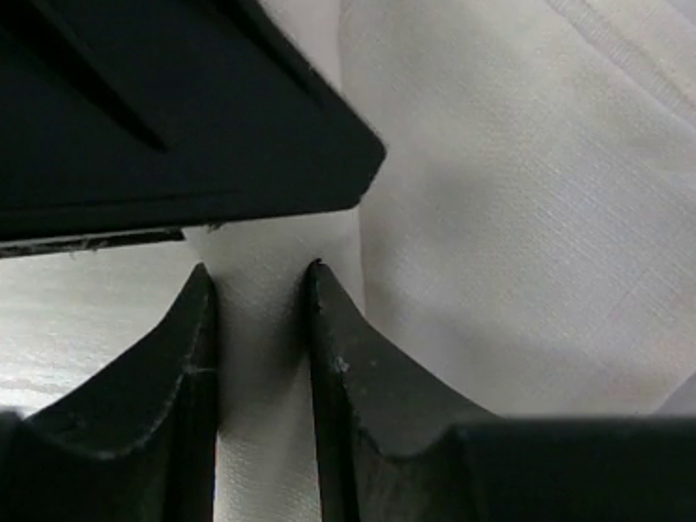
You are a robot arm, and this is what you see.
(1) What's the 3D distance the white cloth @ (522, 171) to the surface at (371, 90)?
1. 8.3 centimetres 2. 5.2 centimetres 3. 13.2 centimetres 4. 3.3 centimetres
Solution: 4.
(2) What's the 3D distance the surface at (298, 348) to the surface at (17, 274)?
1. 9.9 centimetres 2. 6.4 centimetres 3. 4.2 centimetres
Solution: 1.
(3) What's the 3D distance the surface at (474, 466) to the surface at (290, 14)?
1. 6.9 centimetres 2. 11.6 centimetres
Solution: 2.
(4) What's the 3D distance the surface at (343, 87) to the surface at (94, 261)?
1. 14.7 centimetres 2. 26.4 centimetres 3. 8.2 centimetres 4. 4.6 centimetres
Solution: 3.
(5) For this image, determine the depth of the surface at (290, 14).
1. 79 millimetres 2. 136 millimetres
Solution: 2.
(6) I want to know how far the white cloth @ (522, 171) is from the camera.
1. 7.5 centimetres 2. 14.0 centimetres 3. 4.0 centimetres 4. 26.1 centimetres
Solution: 2.
